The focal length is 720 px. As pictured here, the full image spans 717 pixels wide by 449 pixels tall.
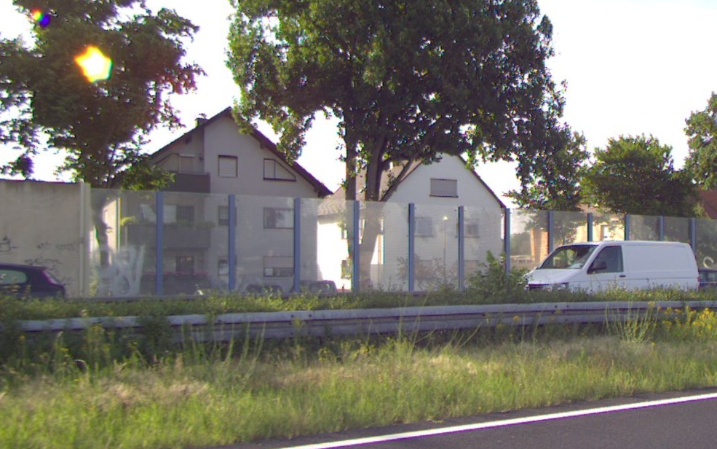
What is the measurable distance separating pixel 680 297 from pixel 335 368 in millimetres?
6837

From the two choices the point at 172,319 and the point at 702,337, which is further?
the point at 702,337

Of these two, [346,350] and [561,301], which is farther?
[561,301]

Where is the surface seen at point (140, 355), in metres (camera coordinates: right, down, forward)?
(-2.23, 1.31, 7.80)

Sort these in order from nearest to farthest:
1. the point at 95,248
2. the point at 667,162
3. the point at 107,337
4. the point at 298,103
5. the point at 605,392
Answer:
the point at 605,392
the point at 107,337
the point at 95,248
the point at 298,103
the point at 667,162

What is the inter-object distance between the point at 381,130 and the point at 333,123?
9.92ft

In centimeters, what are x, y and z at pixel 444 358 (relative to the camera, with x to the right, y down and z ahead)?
(98, 146, 805)

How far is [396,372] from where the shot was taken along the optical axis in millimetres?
7157

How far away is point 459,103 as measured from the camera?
26.6 meters

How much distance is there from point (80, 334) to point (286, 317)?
7.18ft

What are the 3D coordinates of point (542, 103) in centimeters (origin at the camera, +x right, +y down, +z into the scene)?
(709, -446, 2689)

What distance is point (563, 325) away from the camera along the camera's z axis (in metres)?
9.79

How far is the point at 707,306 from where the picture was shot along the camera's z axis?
37.9 ft

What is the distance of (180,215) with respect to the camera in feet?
133

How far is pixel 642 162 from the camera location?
3206 cm

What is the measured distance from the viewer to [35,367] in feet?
24.2

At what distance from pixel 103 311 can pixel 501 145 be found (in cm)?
2532

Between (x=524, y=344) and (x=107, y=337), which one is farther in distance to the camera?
(x=524, y=344)

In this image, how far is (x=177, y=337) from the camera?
8.14 meters

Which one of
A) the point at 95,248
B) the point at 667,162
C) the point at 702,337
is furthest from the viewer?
the point at 667,162

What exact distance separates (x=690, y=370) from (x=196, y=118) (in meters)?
43.2

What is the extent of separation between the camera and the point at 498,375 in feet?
24.0

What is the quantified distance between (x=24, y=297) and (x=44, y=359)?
687mm
